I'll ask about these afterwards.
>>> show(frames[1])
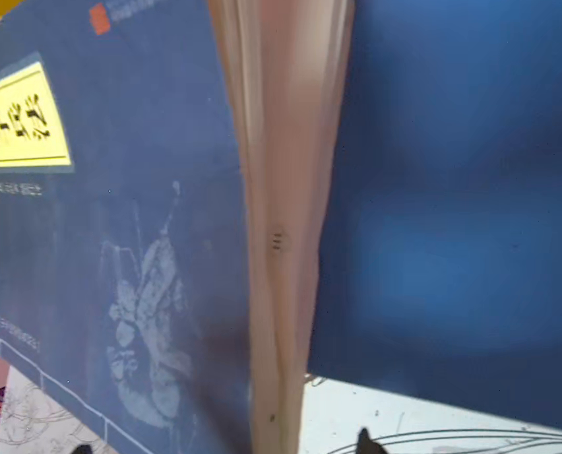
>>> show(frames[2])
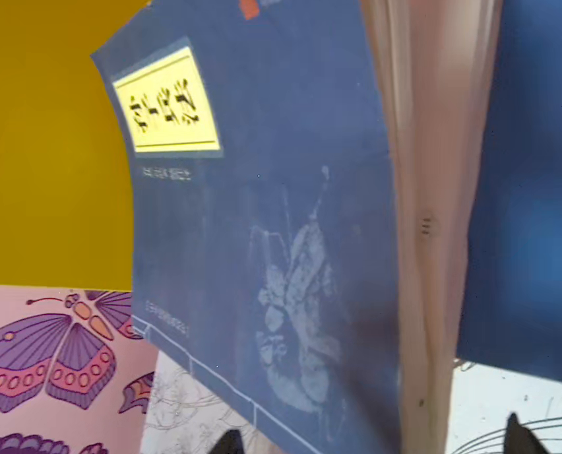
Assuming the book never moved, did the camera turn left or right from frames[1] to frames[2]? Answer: Left
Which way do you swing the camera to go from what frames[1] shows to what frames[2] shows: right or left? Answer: Left
